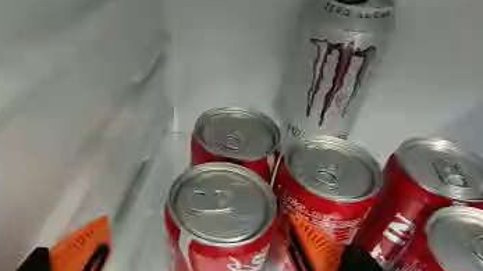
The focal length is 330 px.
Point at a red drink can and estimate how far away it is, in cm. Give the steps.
Pixel: (220, 206)
Edge pixels: (170, 248), (267, 248)
Size in the image = 267 - 170 = 97 px
Real size ≈ 4.7 cm
Depth = focal length · real size / size in the image = 330 · 4.7 / 97 = 16.0 cm
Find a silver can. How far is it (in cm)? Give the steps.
Pixel: (347, 25)
Edge pixels: (295, 48), (367, 77)
Size in the image = √((367 - 295)² + (77 - 48)²) = 78 px
Real size ≈ 6.2 cm
Depth = focal length · real size / size in the image = 330 · 6.2 / 78 = 26.2 cm
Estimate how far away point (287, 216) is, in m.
0.188
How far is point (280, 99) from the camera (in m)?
0.343
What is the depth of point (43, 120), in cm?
15.6
